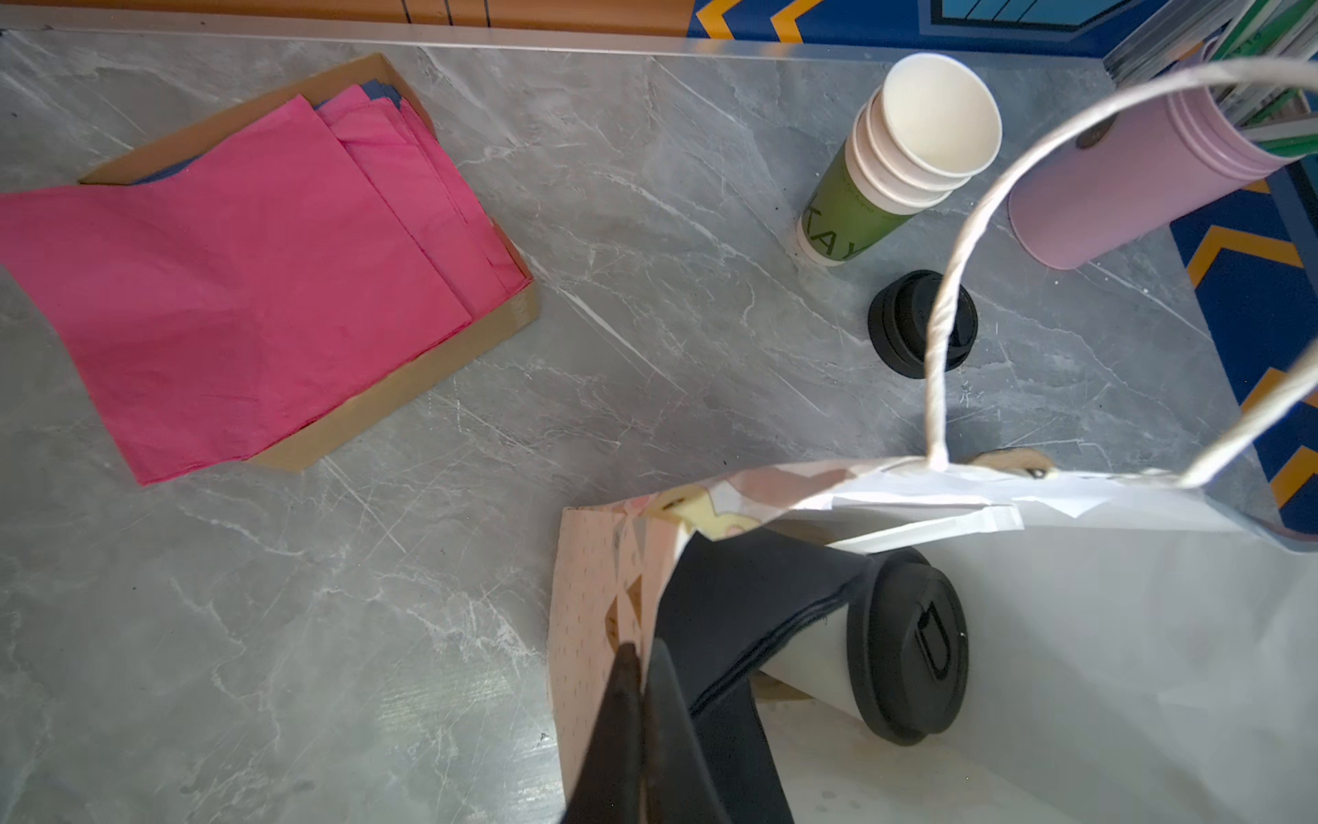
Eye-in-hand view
**So the gripper opens to 0.06m. Is the cup at [927, 130] narrow enough for it? Return a boolean.**
false

**Where is the black lid at [903, 304] vertically in the frame compared to the cup at [927, 130], up or down?**
down

